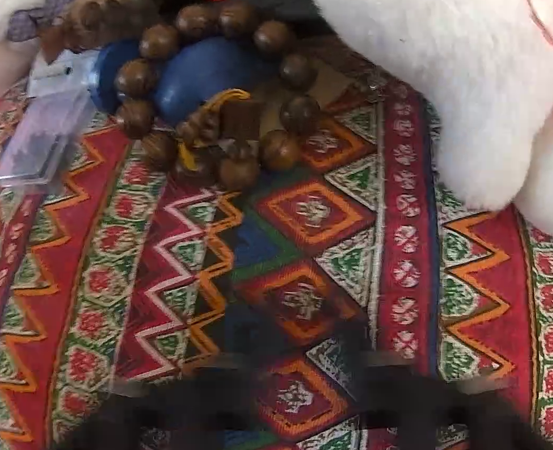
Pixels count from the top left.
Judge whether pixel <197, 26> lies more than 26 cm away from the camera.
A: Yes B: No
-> B
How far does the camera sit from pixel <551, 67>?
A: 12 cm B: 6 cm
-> B
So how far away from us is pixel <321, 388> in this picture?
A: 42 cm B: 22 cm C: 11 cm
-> C
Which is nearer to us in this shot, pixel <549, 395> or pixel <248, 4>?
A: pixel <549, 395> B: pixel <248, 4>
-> A
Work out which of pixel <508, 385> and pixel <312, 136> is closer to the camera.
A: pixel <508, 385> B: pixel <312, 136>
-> A
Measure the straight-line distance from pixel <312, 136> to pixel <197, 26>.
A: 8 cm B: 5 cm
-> A
